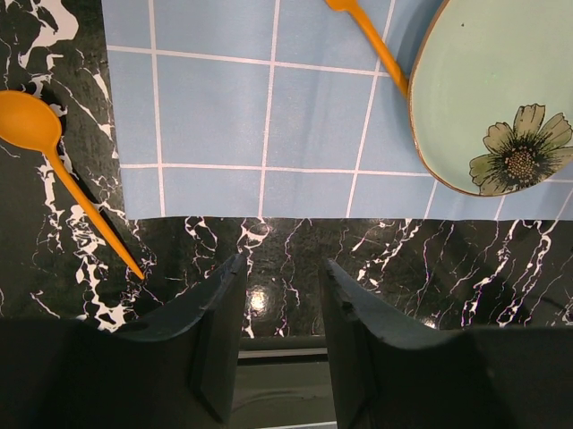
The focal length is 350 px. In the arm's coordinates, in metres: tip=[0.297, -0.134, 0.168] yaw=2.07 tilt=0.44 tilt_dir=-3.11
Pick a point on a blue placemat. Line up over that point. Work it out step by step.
Blue placemat: pixel (260, 107)
Going straight down, the gripper lands at: (246, 154)
Gap right in the picture ≈ 0.012 m
Gap up in the picture ≈ 0.037 m
Picture right, in the arm's axes = (cos(yaw), sin(yaw)) = (cos(2.07), sin(2.07)) = (-0.479, 0.878)
Picture up, in the arm's axes = (-sin(yaw), cos(yaw)) = (-0.878, -0.479)
Move = gap right × picture right + gap up × picture up = 0.012 × (-0.479, 0.878) + 0.037 × (-0.878, -0.479) = (-0.038, -0.007) m
New position = tip + move = (0.297, -0.134) + (-0.038, -0.007) = (0.259, -0.141) m
Length of the move = √((-0.038)² + (-0.007)²) = 0.039 m
Lined up before the move (within 0.02 m)? 0.039 ≥ 0.02, so no
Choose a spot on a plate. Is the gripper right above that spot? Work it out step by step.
Plate: pixel (490, 97)
Going straight down, the gripper lands at: (246, 154)
Gap right in the picture ≈ 0.205 m
Gap up in the picture ≈ 0.044 m
Picture right, in the arm's axes = (cos(yaw), sin(yaw)) = (cos(2.07), sin(2.07)) = (-0.479, 0.878)
Picture up, in the arm's axes = (-sin(yaw), cos(yaw)) = (-0.878, -0.479)
Move = gap right × picture right + gap up × picture up = 0.205 × (-0.479, 0.878) + 0.044 × (-0.878, -0.479) = (-0.137, 0.159) m
New position = tip + move = (0.297, -0.134) + (-0.137, 0.159) = (0.160, 0.025) m
Length of the move = √((-0.137)² + 0.159²) = 0.210 m
Lined up (within 0.02 m)? 0.210 ≥ 0.02, so no
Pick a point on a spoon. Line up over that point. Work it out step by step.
Spoon: pixel (30, 127)
Going straight down, the gripper lands at: (246, 154)
Gap right in the picture ≈ -0.148 m
Gap up in the picture ≈ 0.029 m
Picture right, in the arm's axes = (cos(yaw), sin(yaw)) = (cos(2.07), sin(2.07)) = (-0.479, 0.878)
Picture up, in the arm's axes = (-sin(yaw), cos(yaw)) = (-0.878, -0.479)
Move = gap right × picture right + gap up × picture up = -0.148 × (-0.479, 0.878) + 0.029 × (-0.878, -0.479) = (0.045, -0.144) m
New position = tip + move = (0.297, -0.134) + (0.045, -0.144) = (0.342, -0.278) m
Length of the move = √(0.045² + (-0.144)²) = 0.151 m
Lined up before the move (within 0.02 m)? 0.151 ≥ 0.02, so no
